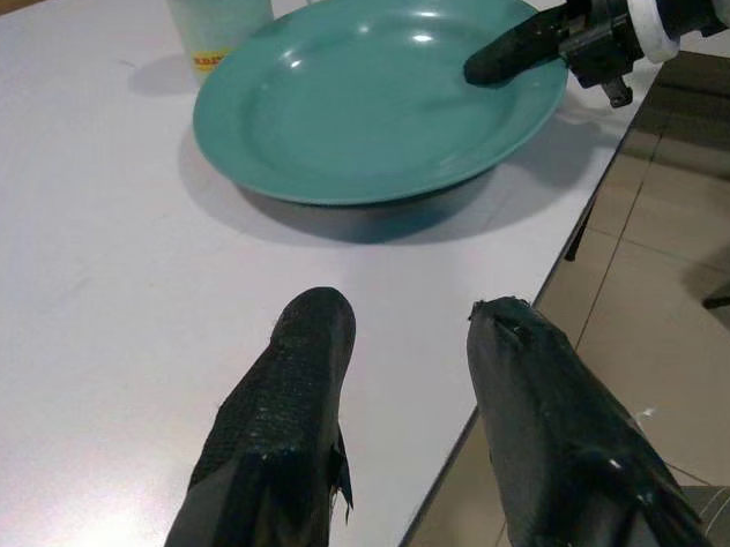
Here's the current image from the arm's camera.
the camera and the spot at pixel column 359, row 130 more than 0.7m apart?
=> no
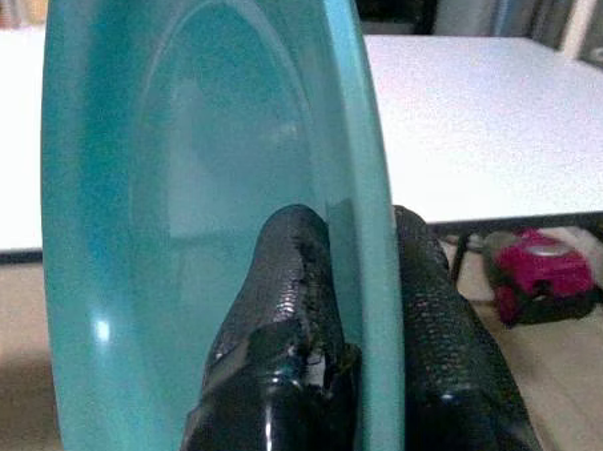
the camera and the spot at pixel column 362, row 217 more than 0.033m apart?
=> yes
